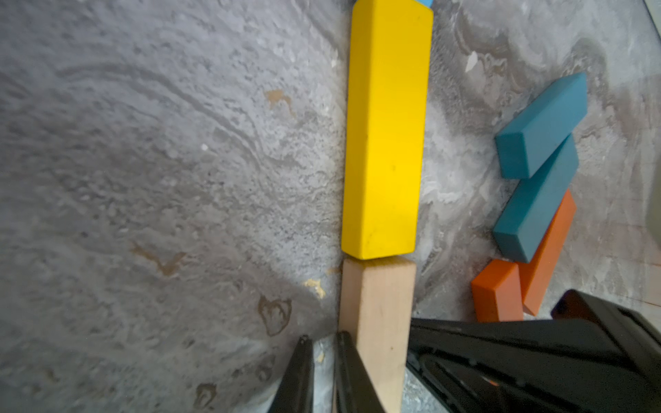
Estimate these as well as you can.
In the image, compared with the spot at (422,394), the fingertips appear higher.
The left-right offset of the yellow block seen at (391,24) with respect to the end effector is 2.3 cm to the right.
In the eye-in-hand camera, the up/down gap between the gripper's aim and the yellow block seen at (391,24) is 10.6 cm up.
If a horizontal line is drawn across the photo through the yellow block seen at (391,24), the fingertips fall below it.
